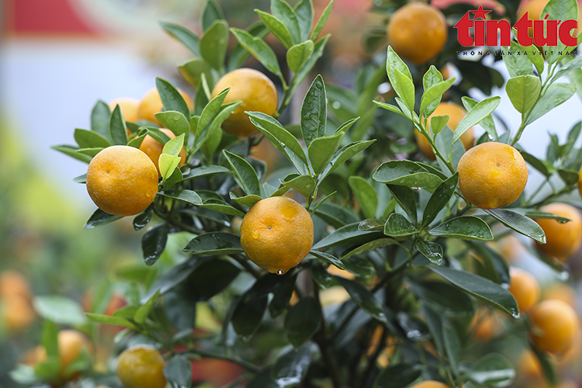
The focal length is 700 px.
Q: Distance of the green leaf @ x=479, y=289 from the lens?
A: 427 millimeters from the camera.
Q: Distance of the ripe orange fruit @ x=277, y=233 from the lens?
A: 360 millimeters from the camera.
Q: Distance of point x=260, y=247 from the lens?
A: 364 millimeters from the camera.
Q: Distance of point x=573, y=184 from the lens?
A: 457 millimeters from the camera.
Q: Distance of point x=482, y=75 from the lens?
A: 523 millimeters from the camera.
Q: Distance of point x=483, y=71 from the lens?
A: 524 millimeters from the camera.
